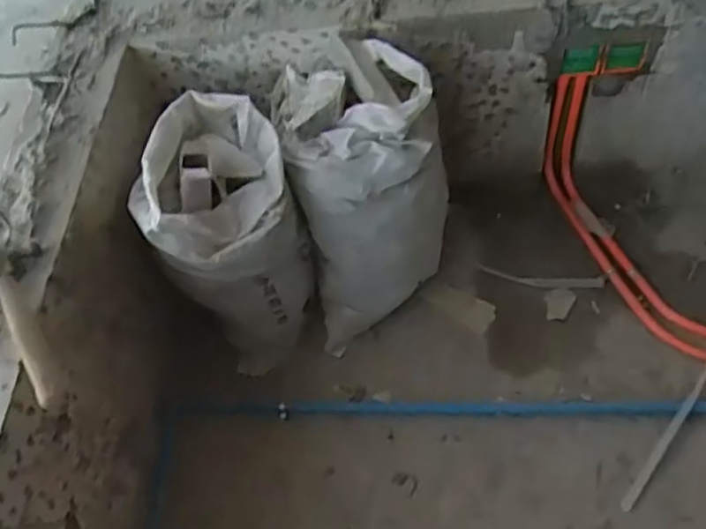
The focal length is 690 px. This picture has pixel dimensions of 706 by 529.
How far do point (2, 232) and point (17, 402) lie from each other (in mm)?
293

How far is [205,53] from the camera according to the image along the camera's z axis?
53.61 inches

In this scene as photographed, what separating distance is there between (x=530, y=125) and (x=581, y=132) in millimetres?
127

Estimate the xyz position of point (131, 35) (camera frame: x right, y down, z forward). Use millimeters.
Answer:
(-423, -438, 1321)

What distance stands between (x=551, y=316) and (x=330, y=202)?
0.551 meters

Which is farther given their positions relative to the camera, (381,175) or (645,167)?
(645,167)

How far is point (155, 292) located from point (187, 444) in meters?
0.308

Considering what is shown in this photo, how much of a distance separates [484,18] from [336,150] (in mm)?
368

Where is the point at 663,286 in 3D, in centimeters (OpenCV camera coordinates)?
(68.6, 4.8, 152.7)

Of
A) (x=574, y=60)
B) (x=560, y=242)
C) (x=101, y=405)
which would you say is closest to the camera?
(x=101, y=405)

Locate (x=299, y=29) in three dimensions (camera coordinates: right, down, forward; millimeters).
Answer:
(-101, -446, 1310)

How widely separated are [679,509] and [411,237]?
0.693 metres

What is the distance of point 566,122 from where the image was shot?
4.854 ft

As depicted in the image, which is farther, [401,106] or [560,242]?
[560,242]

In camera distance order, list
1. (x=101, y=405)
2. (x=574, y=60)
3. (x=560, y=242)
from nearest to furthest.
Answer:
(x=101, y=405) < (x=574, y=60) < (x=560, y=242)

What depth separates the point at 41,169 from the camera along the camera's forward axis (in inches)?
45.81

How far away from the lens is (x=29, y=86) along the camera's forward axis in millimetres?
1259

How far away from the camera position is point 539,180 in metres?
1.585

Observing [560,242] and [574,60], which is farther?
[560,242]

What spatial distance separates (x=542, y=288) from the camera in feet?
4.921

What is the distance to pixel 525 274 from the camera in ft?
5.006

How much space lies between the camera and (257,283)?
1331 mm

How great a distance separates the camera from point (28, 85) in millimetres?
1260
